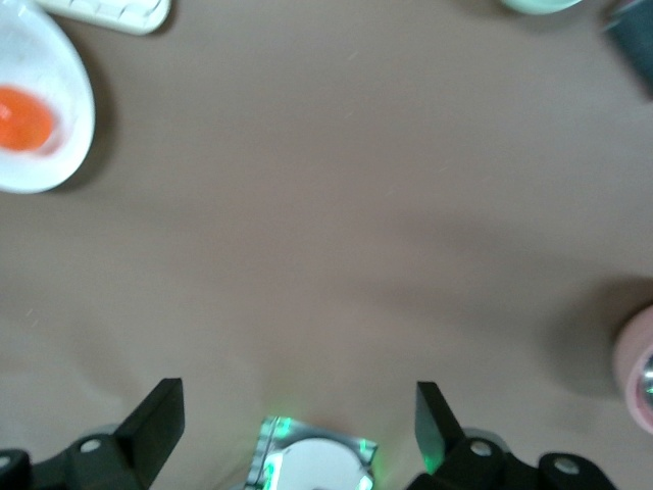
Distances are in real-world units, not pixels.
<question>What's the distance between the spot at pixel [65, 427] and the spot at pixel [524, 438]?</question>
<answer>around 79.3 cm</answer>
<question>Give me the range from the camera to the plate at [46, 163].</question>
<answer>around 49.4 cm</answer>
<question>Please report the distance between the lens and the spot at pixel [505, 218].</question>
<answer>around 50.4 cm</answer>
